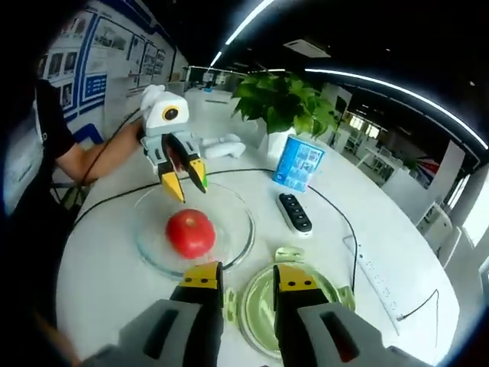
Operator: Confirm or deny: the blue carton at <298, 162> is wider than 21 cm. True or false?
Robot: false
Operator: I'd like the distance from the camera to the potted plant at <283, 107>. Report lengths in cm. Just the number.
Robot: 44.5
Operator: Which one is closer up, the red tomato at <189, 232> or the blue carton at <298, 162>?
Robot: red tomato
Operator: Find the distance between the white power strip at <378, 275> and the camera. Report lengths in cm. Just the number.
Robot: 24.5
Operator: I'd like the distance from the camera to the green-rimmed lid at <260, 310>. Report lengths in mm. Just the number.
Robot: 169
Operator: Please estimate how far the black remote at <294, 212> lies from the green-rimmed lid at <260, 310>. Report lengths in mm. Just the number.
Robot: 215
